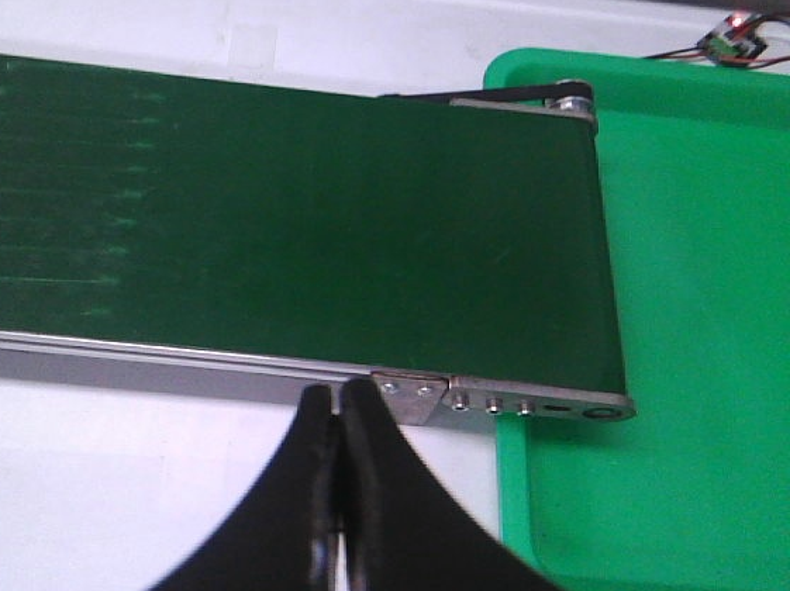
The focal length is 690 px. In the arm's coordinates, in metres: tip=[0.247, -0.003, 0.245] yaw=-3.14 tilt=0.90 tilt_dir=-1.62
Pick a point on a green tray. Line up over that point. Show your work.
Green tray: pixel (678, 351)
Going straight down, the gripper lands at: (321, 581)
Offset right in the picture ≈ 0.195 m
Offset up in the picture ≈ 0.114 m
Picture right, in the arm's axes = (cos(yaw), sin(yaw)) = (cos(-3.14), sin(-3.14)) = (-1.000, -0.002)
Picture up, in the arm's axes = (-sin(yaw), cos(yaw)) = (0.002, -1.000)
Move = offset right · picture right + offset up · picture up = 0.195 · (-1.000, -0.002) + 0.114 · (0.002, -1.000) = (-0.195, -0.114) m
Goal = tip + move = (0.247, -0.003) + (-0.195, -0.114) = (0.052, -0.117) m
Distance to move = √((-0.195)² + (-0.114)²) = 0.226 m
Lined up already (within 0.02 m)? 0.226 ≥ 0.02, so no
